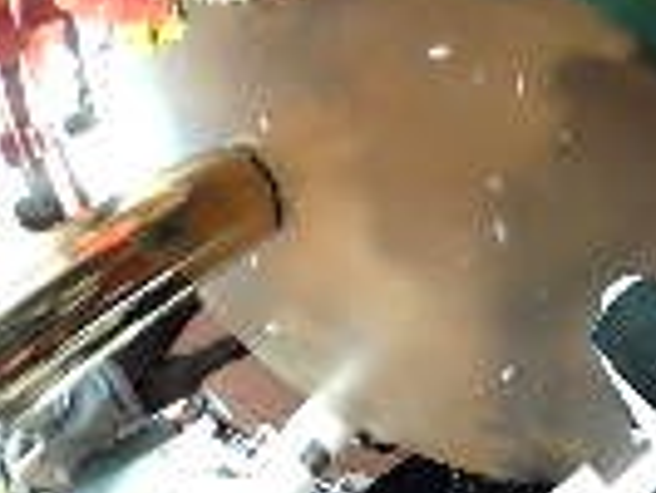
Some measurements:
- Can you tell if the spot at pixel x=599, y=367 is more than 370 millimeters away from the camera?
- no
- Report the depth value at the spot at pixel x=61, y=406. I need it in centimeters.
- 103 centimeters
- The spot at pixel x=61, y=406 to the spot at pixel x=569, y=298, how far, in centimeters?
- 142 centimeters
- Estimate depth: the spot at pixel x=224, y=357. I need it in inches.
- 56 inches
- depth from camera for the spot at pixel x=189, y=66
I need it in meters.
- 0.33 meters
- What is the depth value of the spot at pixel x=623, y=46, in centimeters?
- 12 centimeters
